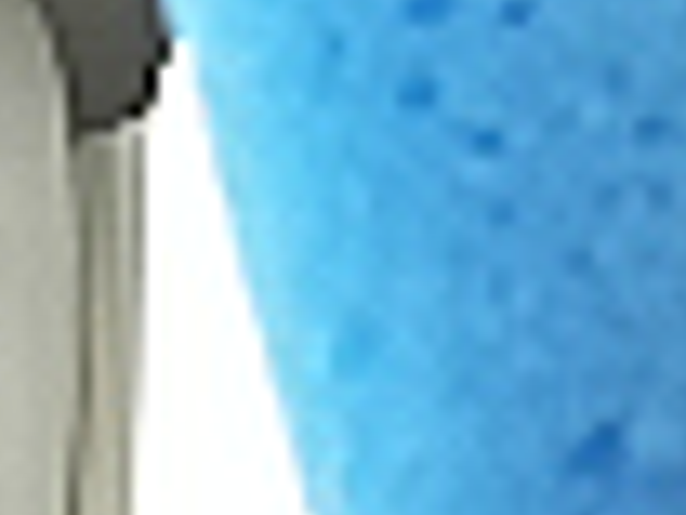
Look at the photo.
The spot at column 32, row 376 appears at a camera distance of 436 mm.
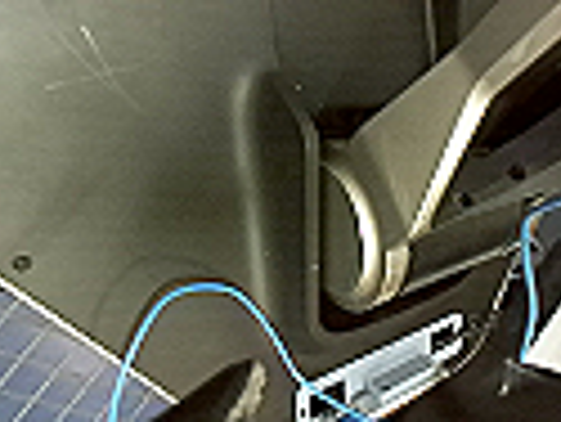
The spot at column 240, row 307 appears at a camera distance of 307 mm.
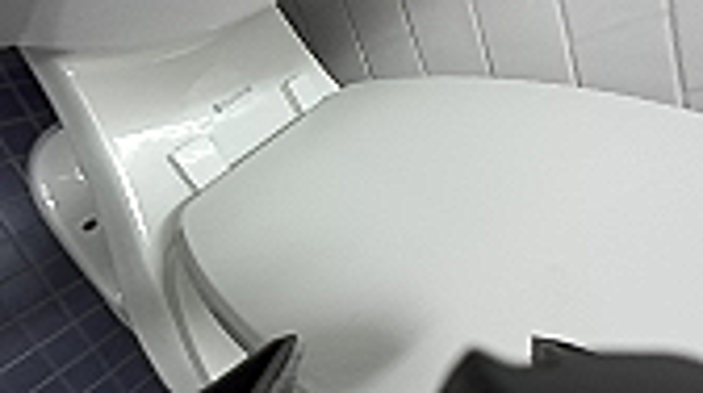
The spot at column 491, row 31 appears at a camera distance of 432 mm.
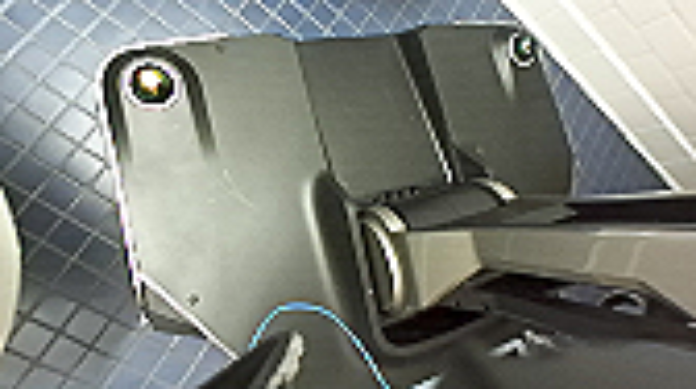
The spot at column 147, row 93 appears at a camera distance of 398 mm.
